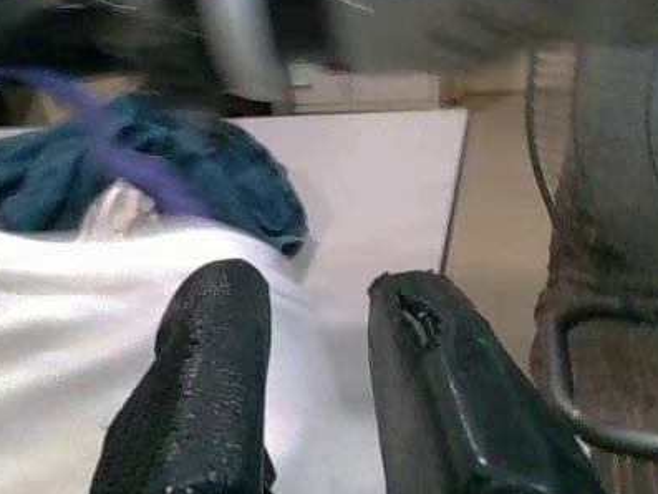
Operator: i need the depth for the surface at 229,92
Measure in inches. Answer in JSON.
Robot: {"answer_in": 9.0}
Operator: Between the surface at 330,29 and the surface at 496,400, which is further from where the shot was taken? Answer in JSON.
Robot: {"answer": "surface at 330,29"}
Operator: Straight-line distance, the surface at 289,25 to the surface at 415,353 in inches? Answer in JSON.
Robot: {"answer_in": 6.2}
